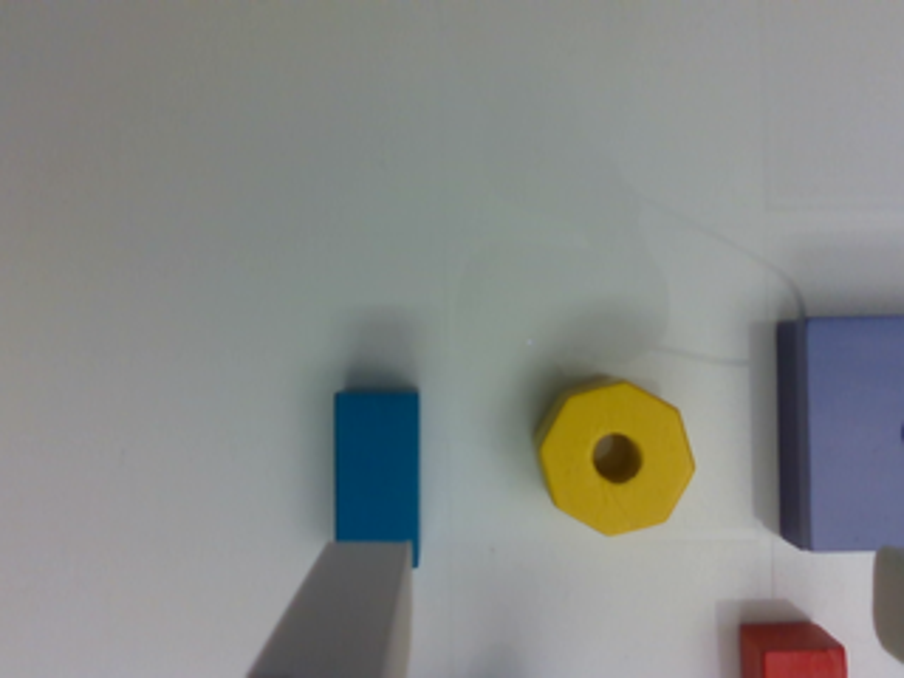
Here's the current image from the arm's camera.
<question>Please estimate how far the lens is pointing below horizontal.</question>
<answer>88 deg</answer>
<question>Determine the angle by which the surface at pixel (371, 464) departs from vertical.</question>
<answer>89 deg</answer>
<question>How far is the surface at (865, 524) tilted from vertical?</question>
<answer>88 deg</answer>
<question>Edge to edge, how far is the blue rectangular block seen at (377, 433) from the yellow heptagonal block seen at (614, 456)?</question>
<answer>41 millimeters</answer>
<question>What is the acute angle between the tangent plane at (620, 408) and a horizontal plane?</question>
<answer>2 deg</answer>
